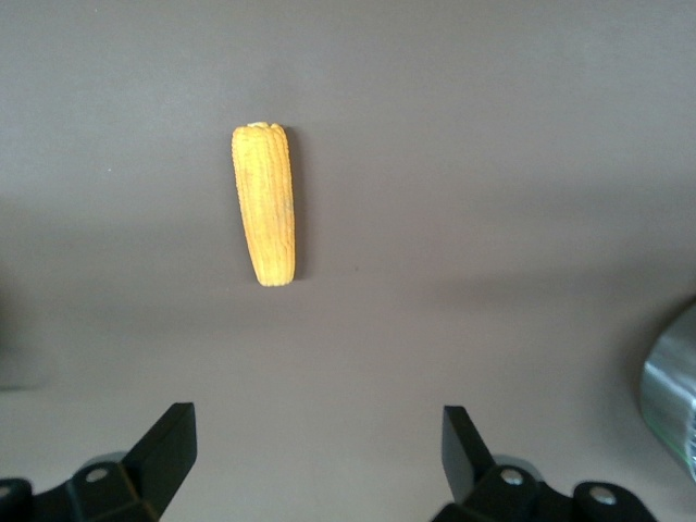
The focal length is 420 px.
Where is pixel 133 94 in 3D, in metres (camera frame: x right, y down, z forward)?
(-0.213, -0.166, 0.409)

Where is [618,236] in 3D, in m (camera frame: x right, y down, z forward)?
(0.258, -0.025, 0.403)

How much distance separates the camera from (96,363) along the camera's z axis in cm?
51.2

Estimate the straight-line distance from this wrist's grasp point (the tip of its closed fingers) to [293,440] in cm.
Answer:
39.1

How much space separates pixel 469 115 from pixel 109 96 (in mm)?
350

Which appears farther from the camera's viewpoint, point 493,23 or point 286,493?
point 286,493

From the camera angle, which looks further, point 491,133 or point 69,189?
point 69,189

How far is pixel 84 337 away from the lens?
0.502 m

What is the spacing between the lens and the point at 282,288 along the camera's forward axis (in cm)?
45.6

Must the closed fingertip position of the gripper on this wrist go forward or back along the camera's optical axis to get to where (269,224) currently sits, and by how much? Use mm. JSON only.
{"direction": "forward", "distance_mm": 226}

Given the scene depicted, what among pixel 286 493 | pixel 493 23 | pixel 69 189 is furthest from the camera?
pixel 286 493

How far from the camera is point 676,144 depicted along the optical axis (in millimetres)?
373

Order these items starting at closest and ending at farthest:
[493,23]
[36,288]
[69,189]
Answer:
[493,23]
[69,189]
[36,288]

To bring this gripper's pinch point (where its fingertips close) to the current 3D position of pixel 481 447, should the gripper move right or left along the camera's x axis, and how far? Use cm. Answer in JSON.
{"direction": "right", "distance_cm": 4.8}

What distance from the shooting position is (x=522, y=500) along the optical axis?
0.095m

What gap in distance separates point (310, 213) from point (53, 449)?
489 mm

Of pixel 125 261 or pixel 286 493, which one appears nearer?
pixel 125 261

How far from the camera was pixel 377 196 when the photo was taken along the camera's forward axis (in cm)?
41.5

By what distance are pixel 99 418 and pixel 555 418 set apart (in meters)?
0.559

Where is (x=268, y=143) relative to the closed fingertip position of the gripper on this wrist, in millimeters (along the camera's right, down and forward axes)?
(-62, -165, 207)

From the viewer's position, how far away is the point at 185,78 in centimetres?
40.0

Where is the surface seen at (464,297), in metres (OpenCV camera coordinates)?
(0.119, 0.036, 0.437)

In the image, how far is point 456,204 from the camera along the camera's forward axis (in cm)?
41.0

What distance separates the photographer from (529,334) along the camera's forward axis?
44.3 centimetres

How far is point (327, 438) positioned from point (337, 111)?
1.228ft

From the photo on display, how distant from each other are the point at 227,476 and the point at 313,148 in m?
0.431

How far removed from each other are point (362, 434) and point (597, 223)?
34.5cm
